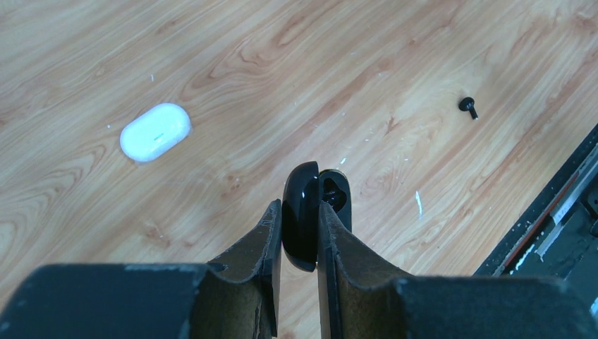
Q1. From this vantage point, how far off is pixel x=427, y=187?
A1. 367 millimetres

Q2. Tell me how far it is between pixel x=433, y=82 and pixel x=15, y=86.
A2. 445 millimetres

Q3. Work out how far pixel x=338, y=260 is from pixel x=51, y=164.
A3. 323 millimetres

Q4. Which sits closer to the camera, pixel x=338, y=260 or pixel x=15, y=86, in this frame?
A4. pixel x=338, y=260

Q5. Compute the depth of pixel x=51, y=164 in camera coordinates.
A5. 285 millimetres

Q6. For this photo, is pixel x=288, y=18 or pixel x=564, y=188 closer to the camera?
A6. pixel x=288, y=18

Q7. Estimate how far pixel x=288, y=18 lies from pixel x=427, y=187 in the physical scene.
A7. 256 millimetres

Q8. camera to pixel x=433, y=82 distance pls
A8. 380 millimetres

